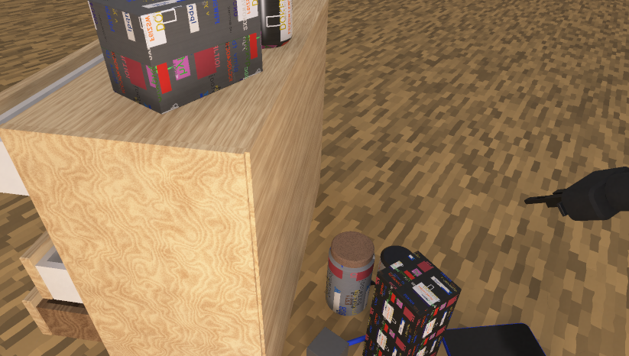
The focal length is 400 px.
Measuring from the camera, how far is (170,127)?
328 millimetres

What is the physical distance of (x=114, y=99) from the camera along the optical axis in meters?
0.365

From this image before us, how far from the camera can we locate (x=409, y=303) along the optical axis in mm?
464

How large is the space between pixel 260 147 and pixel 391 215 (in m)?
0.587

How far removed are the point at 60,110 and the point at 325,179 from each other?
0.672 metres

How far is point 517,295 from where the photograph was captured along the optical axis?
711 mm

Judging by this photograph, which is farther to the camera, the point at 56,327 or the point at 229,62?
the point at 56,327

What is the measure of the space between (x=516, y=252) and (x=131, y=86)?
74.5 centimetres

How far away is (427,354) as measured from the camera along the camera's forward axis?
545mm

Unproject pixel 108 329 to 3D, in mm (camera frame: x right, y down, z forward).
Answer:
(-241, 178, 477)

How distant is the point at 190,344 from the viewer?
47.1 centimetres

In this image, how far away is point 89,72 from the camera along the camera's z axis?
41.2 centimetres

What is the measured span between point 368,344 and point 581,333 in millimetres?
363

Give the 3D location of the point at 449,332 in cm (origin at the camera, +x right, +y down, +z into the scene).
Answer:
(21.4, 24.5, 64.0)

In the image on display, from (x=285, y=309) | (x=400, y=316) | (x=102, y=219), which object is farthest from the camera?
(x=285, y=309)

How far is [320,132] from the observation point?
0.836 metres

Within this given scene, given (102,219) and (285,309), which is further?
(285,309)

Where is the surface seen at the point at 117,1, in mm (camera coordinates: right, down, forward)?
(-159, -143, 327)

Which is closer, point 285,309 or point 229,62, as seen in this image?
point 229,62

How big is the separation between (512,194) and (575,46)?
4.305 ft

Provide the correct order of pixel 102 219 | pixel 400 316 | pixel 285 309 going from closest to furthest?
pixel 102 219 < pixel 400 316 < pixel 285 309

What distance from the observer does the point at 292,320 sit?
0.659 m

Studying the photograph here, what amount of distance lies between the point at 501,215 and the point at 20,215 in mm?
1016
